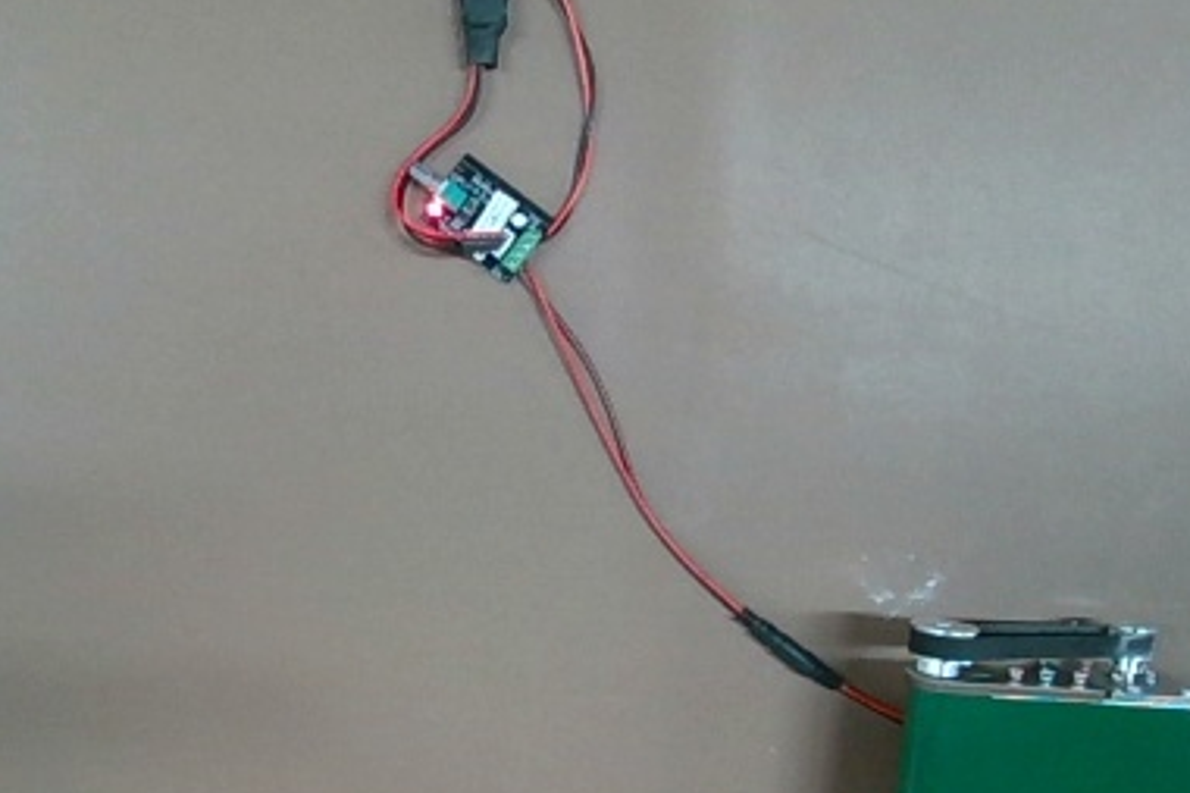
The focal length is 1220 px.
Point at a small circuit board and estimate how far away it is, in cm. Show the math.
Pixel: (480, 205)
Edge pixels: (439, 180), (530, 253)
Size in the image = √((530 − 439)² + (253 − 180)²) = 117 px
Actual size ≈ 5.1 cm
Depth = focal length × actual size / size in the image = 1220 × 5.1 / 117 = 53.2 cm
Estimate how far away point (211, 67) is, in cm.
53.1
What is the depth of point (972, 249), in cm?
55.2
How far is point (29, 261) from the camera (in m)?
0.543
